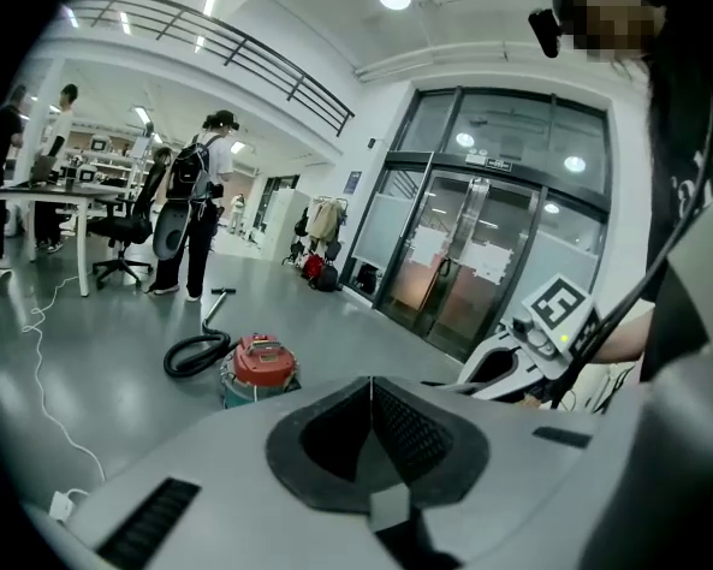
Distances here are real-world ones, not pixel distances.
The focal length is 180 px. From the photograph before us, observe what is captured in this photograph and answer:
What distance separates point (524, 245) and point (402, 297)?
183.0 cm

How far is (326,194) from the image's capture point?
142.82 inches

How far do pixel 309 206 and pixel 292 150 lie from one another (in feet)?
5.729

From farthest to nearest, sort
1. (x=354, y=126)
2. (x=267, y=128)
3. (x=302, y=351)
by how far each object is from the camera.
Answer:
(x=354, y=126)
(x=267, y=128)
(x=302, y=351)

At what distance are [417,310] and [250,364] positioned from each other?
2.369 meters

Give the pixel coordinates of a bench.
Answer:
(35, 195)

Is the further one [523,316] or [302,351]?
[302,351]

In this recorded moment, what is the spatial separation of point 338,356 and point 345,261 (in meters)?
2.151

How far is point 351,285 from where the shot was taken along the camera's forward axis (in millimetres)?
3417

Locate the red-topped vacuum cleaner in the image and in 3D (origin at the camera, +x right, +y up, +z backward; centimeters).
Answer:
(262, 364), at (-33.9, -28.5, -58.7)

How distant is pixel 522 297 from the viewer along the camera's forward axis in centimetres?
165.5

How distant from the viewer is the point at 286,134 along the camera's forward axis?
8.895 feet

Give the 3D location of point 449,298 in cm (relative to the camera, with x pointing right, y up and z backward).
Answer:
(125.2, -19.0, -226.8)

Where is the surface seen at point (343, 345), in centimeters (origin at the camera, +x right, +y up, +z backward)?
(-13.2, -59.1, -171.3)

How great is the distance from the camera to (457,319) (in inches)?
85.59

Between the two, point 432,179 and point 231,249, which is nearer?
point 432,179

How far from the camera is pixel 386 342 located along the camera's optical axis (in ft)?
6.796

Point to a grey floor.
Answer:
(128, 397)

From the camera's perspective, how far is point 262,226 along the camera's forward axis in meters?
6.241

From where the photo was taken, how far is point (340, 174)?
11.107ft

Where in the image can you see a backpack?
(188,170)
